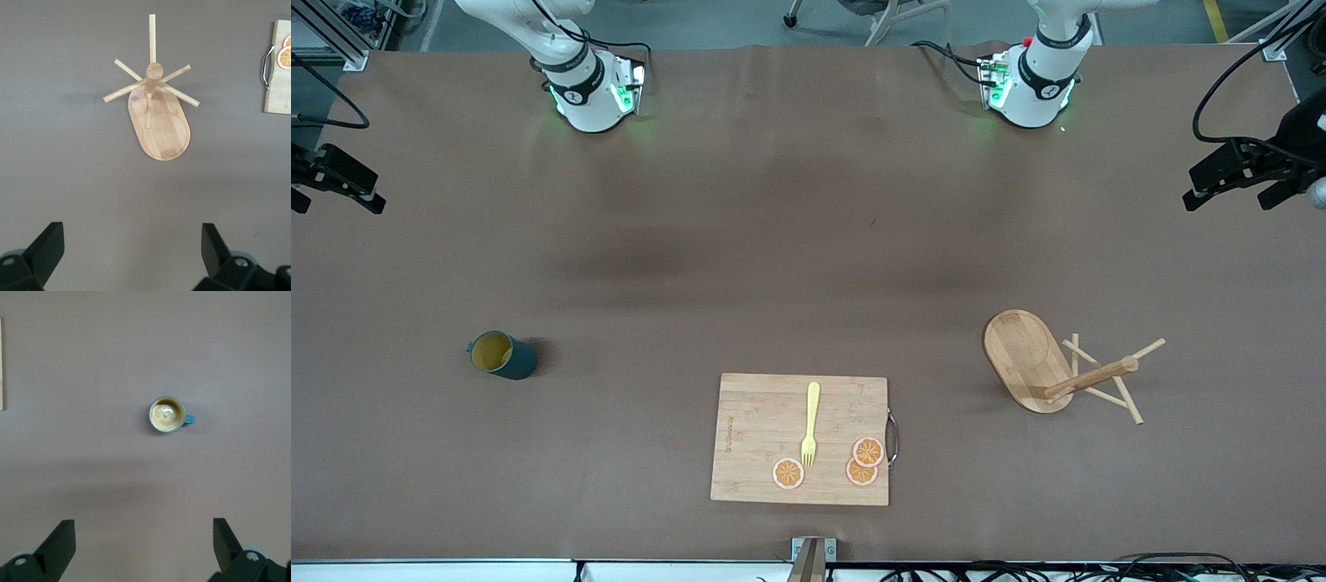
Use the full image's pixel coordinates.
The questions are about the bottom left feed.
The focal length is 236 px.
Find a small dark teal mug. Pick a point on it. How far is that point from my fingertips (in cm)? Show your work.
Where the fingertips would meet: pixel (144, 523), depth: about 16.4 cm
Small dark teal mug: pixel (167, 415), depth: about 59.1 cm
Ahead = object depth - fingertip depth = 59.1 - 16.4 = 42.7 cm
Right of the fingertips: about 3.1 cm
Down from the fingertips: about -11.5 cm
Straight-line distance = sqrt(ahead^2 + right^2 + down^2) = sqrt(42.7^2 + 3.1^2 + (-11.5)^2) = 44.3 cm
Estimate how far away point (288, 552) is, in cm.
64.3
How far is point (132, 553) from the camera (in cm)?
64.1
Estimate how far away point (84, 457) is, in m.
0.623
